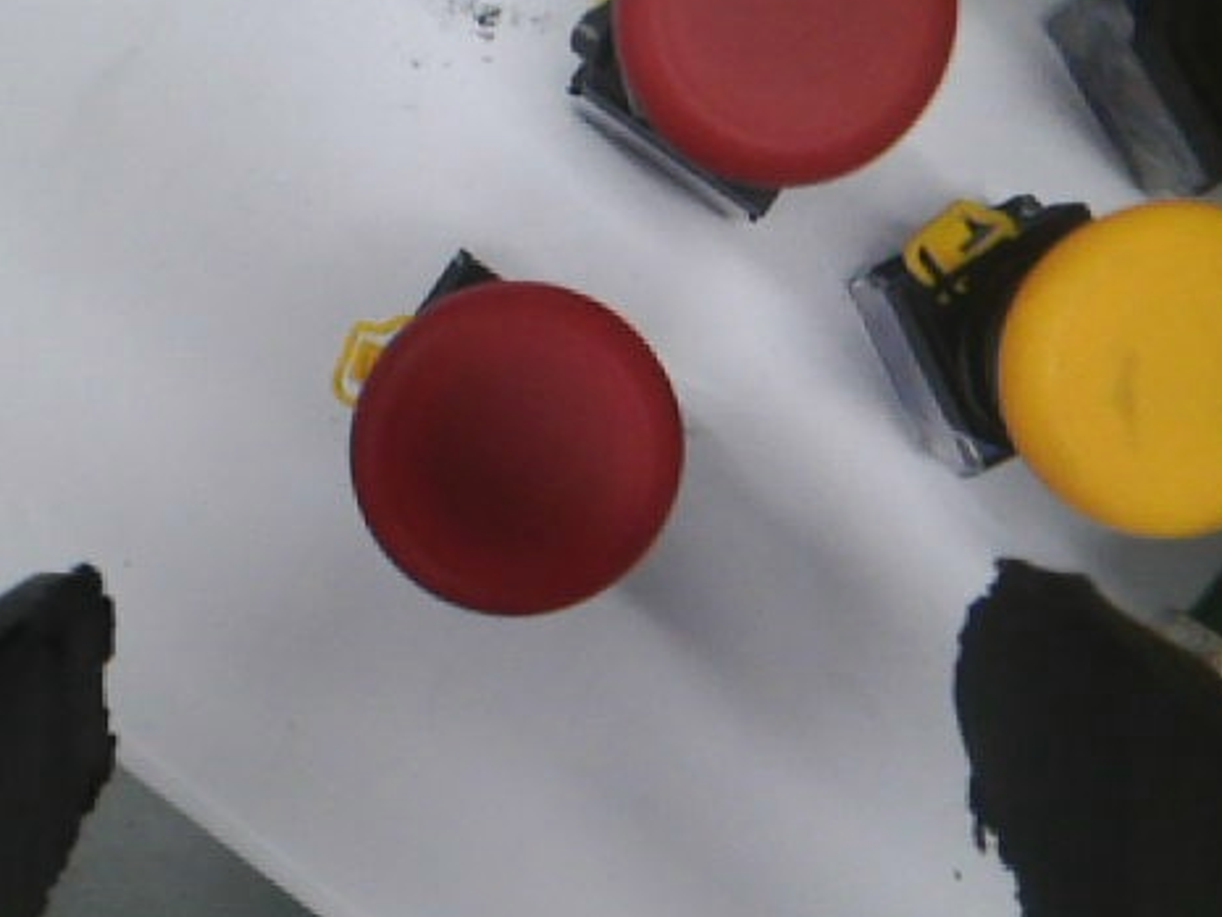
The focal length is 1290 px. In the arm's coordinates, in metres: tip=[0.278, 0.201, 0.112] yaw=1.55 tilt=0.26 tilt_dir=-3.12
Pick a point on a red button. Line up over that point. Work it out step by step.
Red button: pixel (519, 447)
Spot straight below the gripper: (539, 627)
Error right in the picture ≈ -0.003 m
Error up in the picture ≈ 0.021 m
Picture right, in the arm's axes = (cos(yaw), sin(yaw)) = (cos(1.55), sin(1.55)) = (0.021, 1.000)
Picture up, in the arm's axes = (-sin(yaw), cos(yaw)) = (-1.000, 0.021)
Move = error right × picture right + error up × picture up = -0.003 × (0.021, 1.000) + 0.021 × (-1.000, 0.021) = (-0.021, -0.003) m
New position = tip + move = (0.278, 0.201) + (-0.021, -0.003) = (0.257, 0.198) m
Length of the move = √((-0.021)² + (-0.003)²) = 0.021 m
Lined up before the move (within 0.02 m)? 0.021 ≥ 0.02, so no
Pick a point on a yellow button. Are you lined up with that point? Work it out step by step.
Yellow button: pixel (1162, 363)
Spot straight below the gripper: (539, 627)
Error right in the picture ≈ 0.068 m
Error up in the picture ≈ 0.033 m
Picture right, in the arm's axes = (cos(yaw), sin(yaw)) = (cos(1.55), sin(1.55)) = (0.021, 1.000)
Picture up, in the arm's axes = (-sin(yaw), cos(yaw)) = (-1.000, 0.021)
Move = error right × picture right + error up × picture up = 0.068 × (0.021, 1.000) + 0.033 × (-1.000, 0.021) = (-0.032, 0.069) m
New position = tip + move = (0.278, 0.201) + (-0.032, 0.069) = (0.246, 0.270) m
Length of the move = √((-0.032)² + 0.069²) = 0.076 m
Lined up (within 0.02 m)? 0.076 ≥ 0.02, so no
